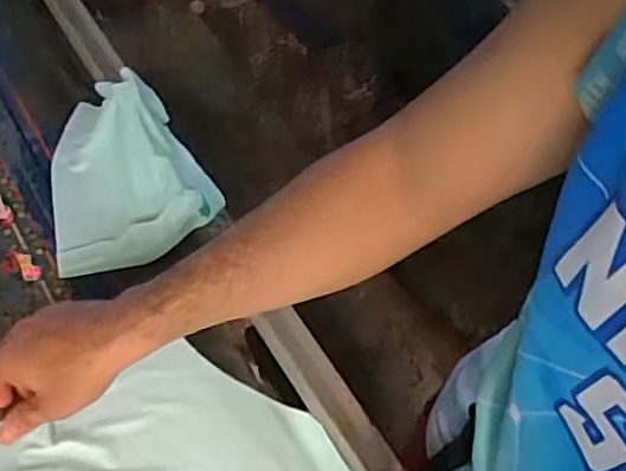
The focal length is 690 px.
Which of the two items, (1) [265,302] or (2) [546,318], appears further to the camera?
(1) [265,302]

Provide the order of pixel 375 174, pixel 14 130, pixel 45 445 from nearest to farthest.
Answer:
pixel 375 174, pixel 45 445, pixel 14 130

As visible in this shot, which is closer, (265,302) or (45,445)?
(265,302)

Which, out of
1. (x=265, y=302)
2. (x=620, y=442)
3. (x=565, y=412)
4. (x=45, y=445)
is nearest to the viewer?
(x=620, y=442)

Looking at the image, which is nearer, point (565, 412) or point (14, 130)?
point (565, 412)

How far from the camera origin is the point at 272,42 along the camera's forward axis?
82.05 inches

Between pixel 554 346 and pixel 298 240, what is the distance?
0.184 m

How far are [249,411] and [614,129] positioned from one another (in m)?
0.418

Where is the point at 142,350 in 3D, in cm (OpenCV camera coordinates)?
(-12.3, 8.3, 49.8)

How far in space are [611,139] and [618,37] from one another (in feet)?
0.132

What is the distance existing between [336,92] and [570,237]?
1.557m

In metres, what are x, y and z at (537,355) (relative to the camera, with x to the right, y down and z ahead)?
(0.123, 0.065, 0.376)

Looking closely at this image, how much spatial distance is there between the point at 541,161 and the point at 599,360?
118 mm

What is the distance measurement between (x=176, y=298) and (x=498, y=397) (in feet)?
0.755

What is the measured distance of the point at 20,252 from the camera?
2.209ft

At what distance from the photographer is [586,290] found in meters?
0.315

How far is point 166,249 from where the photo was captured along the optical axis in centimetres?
67.1

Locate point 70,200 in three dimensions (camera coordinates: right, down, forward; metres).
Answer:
(-0.253, -0.037, 0.721)

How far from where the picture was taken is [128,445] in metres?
0.568

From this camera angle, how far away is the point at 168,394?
59.7 cm

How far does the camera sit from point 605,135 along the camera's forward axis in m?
0.282

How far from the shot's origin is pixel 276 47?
2.084 m

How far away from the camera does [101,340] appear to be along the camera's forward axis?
49.7 cm
